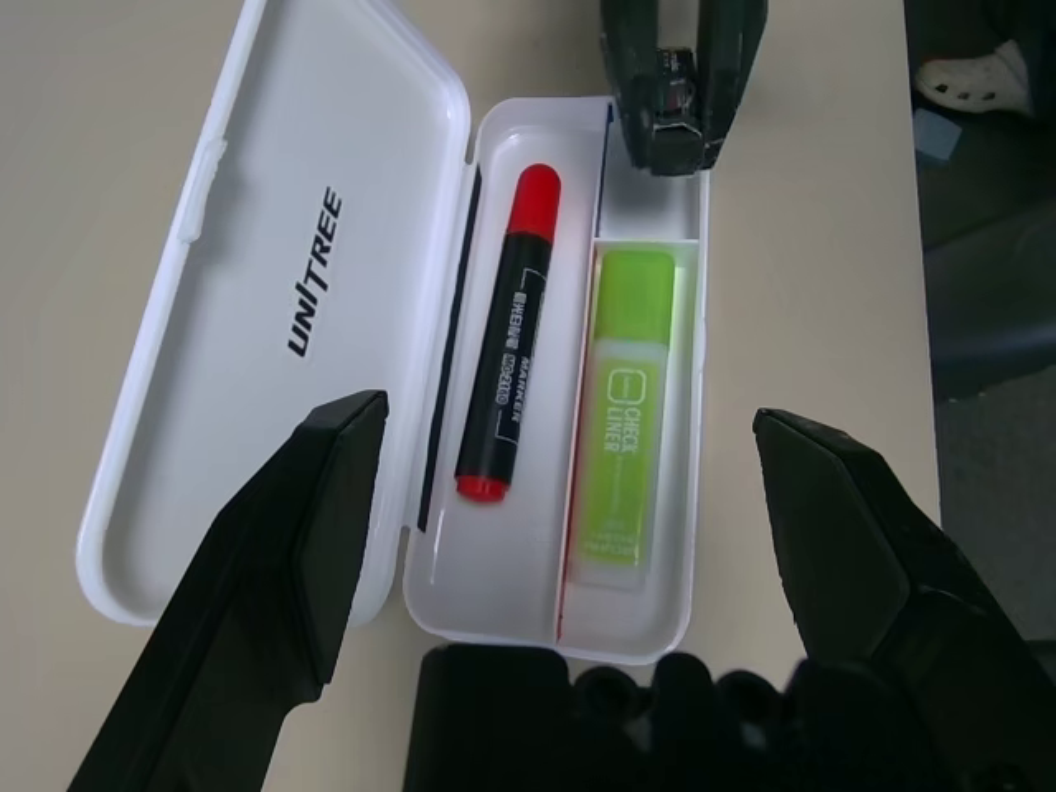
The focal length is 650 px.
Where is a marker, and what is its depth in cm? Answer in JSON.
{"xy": [489, 438], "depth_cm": 20.8}
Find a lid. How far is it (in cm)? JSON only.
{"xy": [306, 301], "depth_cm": 19.0}
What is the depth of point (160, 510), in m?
0.151
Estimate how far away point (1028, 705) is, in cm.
6.3
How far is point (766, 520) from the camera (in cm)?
20.1
